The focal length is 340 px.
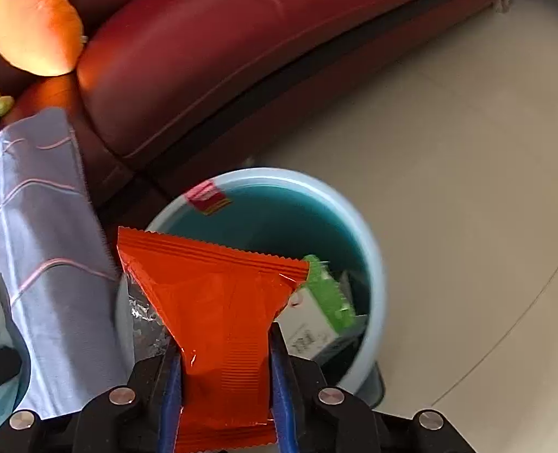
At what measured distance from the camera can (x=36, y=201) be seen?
12.22 inches

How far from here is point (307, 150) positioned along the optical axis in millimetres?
843

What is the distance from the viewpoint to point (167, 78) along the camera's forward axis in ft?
1.624

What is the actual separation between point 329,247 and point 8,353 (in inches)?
10.78

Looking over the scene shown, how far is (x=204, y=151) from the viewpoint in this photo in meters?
0.627

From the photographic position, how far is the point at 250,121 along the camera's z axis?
0.641 m

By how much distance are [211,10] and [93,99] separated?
0.273m

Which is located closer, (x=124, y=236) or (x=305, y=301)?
(x=124, y=236)

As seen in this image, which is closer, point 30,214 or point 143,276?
point 143,276

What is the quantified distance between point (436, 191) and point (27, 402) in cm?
80.5

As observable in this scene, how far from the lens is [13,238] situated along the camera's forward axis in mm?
280

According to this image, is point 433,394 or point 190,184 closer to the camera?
point 433,394

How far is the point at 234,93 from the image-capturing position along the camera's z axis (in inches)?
22.04

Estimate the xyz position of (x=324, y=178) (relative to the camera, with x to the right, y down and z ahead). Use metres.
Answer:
(0.110, -0.116, 0.798)

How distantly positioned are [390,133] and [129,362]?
784mm

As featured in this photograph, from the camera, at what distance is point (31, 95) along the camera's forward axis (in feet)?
2.122

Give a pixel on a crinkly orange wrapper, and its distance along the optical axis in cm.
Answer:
(215, 314), 11.1 cm

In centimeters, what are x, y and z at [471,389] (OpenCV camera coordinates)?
(38.6, 29.6, 51.1)
